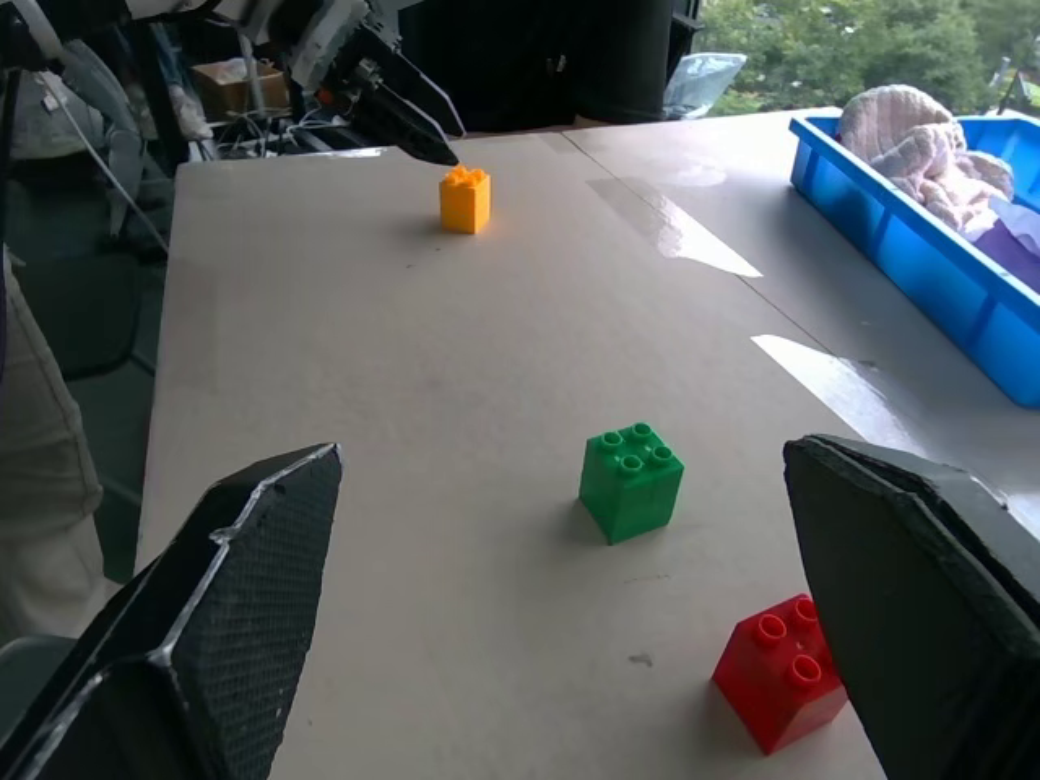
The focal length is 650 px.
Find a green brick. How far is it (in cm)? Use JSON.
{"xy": [634, 472], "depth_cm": 25.0}
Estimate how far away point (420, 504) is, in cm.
28.2
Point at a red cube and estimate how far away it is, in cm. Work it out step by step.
Position in the image: (774, 673)
Endpoints: (751, 616), (808, 731)
Span in pixels = √((808 - 751)² + (731 - 616)²) = 128 px
Real span ≈ 4.0 cm
Distance from the camera = focal length · real span / span in pixels = 650 · 4.0 / 128 = 20.3 cm
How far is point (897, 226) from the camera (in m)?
0.43
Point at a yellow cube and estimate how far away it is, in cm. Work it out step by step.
Position in the image: (463, 187)
Endpoints: (465, 168), (465, 231)
Span in pixels = 231 - 168 = 63 px
Real span ≈ 4.5 cm
Distance from the camera = focal length · real span / span in pixels = 650 · 4.5 / 63 = 46.4 cm
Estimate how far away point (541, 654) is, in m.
0.23
